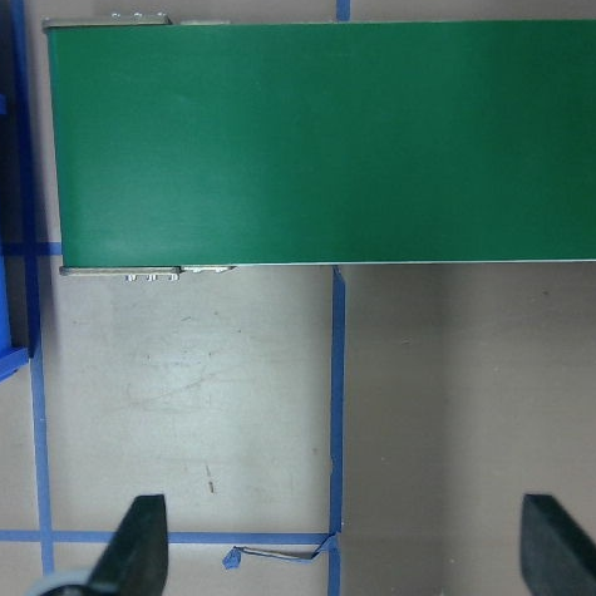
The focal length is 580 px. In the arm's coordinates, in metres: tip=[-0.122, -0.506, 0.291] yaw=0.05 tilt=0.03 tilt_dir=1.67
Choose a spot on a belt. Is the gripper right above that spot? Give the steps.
Belt: at (377, 133)
Where the gripper would land: (323, 336)
Error right in the image ≈ 0.036 m
Error up in the image ≈ 0.142 m
Image right, in the arm's axes = (cos(yaw), sin(yaw)) = (cos(0.05), sin(0.05)) = (0.999, 0.050)
Image up, in the arm's axes = (-sin(yaw), cos(yaw)) = (-0.050, 0.999)
Move = error right · image right + error up · image up = 0.036 · (0.999, 0.050) + 0.142 · (-0.050, 0.999) = (0.029, 0.144) m
Goal = tip + move = (-0.122, -0.506) + (0.029, 0.144) = (-0.093, -0.362) m
Distance to move = √(0.029² + 0.144²) = 0.147 m
Lined up (within 0.02 m)? 0.147 ≥ 0.02, so no
